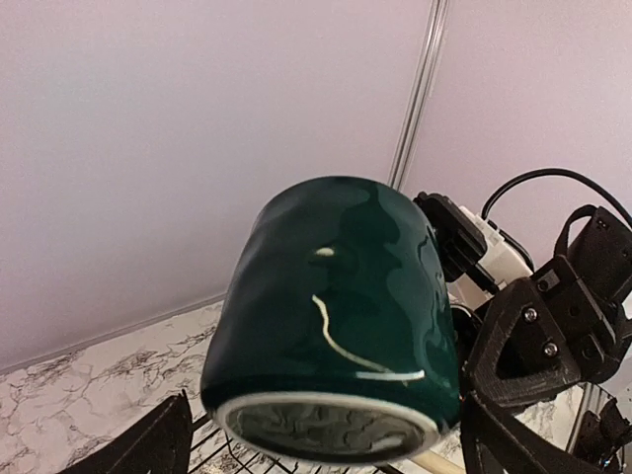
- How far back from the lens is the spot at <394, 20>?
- approximately 0.608 m
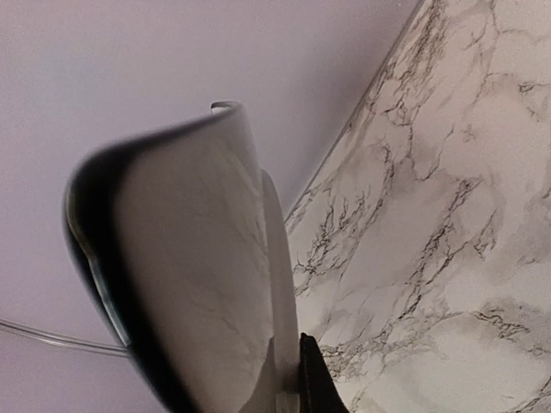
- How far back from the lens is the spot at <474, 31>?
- approximately 0.183 m
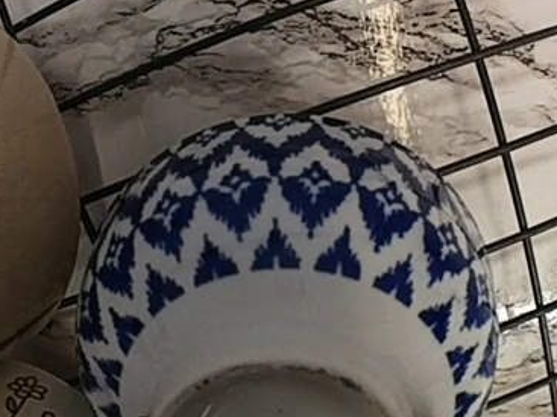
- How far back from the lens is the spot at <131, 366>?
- approximately 0.095 m
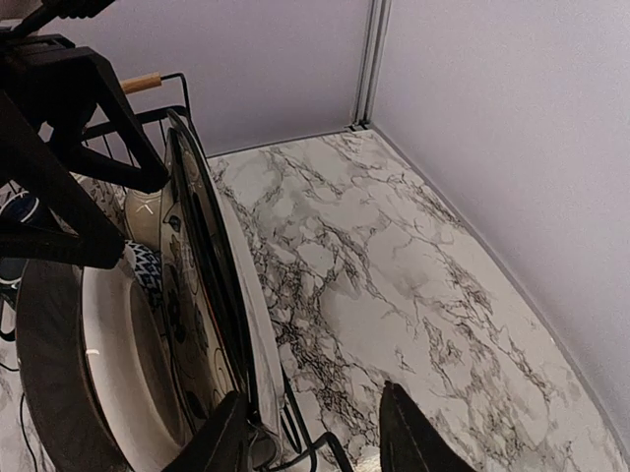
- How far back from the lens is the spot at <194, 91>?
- approximately 0.561 m
